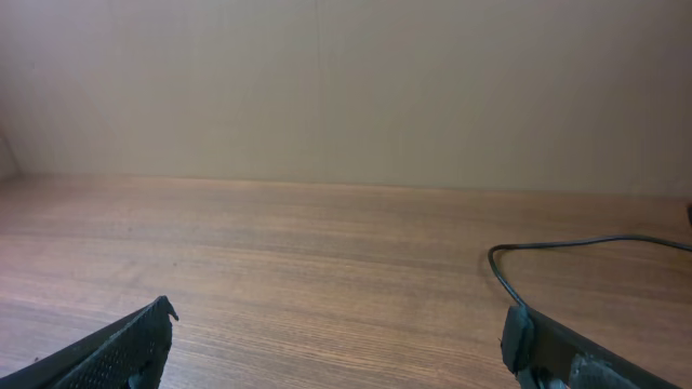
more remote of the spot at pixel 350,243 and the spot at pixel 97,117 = the spot at pixel 97,117
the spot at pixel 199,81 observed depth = 25.7 in
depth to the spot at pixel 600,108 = 19.9 in
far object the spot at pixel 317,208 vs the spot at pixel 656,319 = the spot at pixel 317,208
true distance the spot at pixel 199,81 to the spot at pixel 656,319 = 28.6 in
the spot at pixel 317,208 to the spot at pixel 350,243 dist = 4.8 in
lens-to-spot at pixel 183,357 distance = 12.6 in
